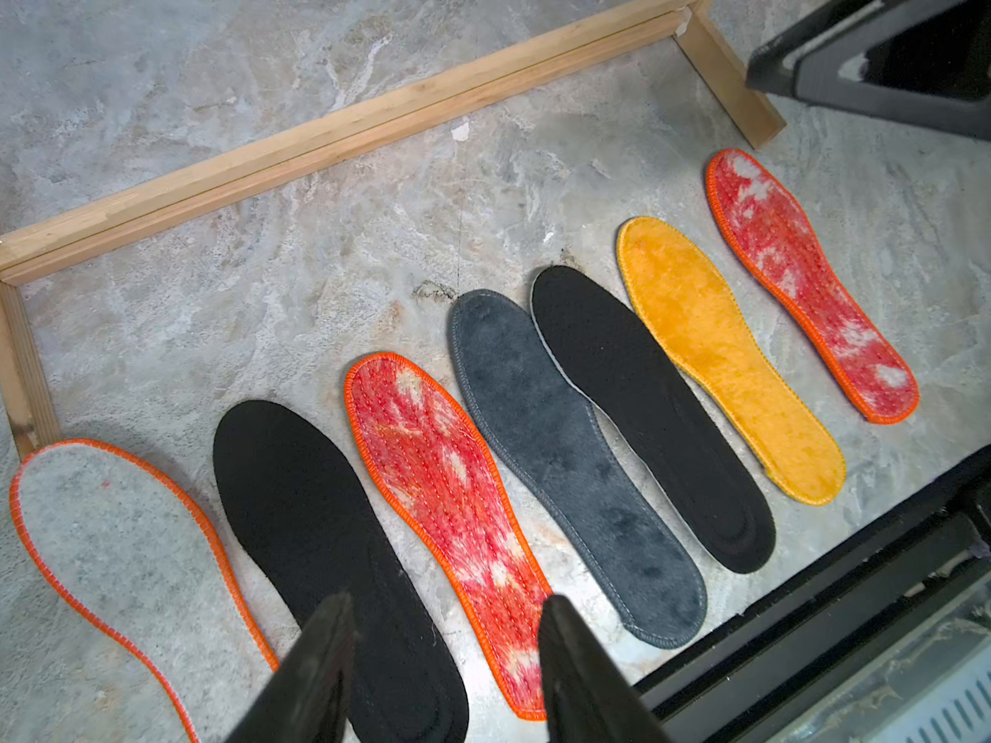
Compared with panning right, does panning the camera left carry more or less chance of the red insole at [762, 220] blocking the middle of the view?

Less

Should the gripper head right in the camera's view if it wants to get sideways closer to the red insole at [762, 220]?

Yes

